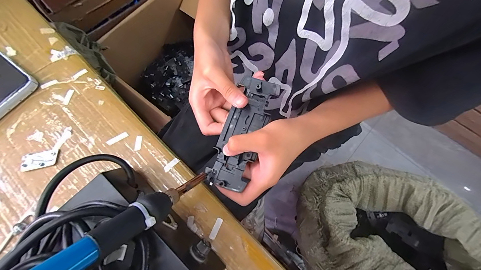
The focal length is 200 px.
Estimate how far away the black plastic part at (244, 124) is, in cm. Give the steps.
Edge pixels: (261, 80), (223, 188)
Actual span ≈ 12.8 cm
Apparent span = √((261 - 223)² + (188 - 80)²) = 114 px
Distance = focal length · actual span / apparent span = 200 · 12.8 / 114 = 22.5 cm
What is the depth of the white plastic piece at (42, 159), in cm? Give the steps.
Edge pixels: (20, 164), (57, 157)
Actual span ≈ 3.9 cm
Apparent span = √((57 - 20)² + (164 - 157)²) = 38 px
Distance = focal length · actual span / apparent span = 200 · 3.9 / 38 = 20.5 cm
